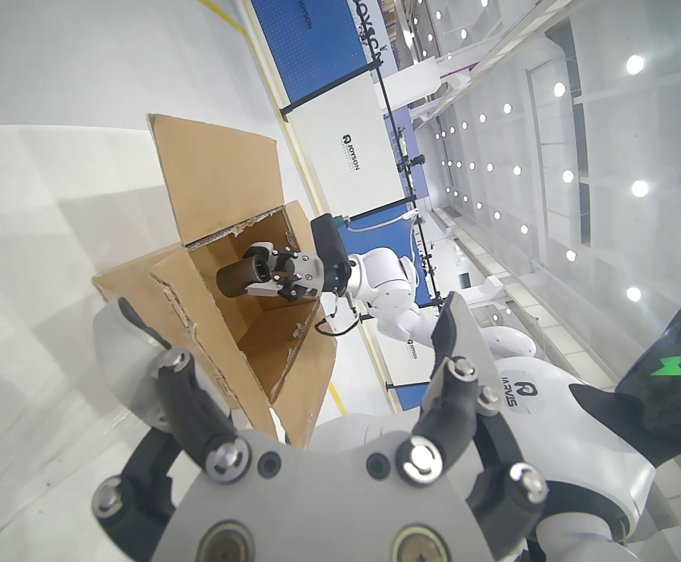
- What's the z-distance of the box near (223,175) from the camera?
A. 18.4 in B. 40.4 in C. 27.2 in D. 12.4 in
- D
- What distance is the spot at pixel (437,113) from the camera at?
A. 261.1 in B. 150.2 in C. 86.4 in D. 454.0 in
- A
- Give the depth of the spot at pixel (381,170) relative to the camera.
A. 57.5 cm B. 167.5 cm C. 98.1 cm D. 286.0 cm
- D
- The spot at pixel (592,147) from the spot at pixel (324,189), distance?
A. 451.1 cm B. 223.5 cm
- A
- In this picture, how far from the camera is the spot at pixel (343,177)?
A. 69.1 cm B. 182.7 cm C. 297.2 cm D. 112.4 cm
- C
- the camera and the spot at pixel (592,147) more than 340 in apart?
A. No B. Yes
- A
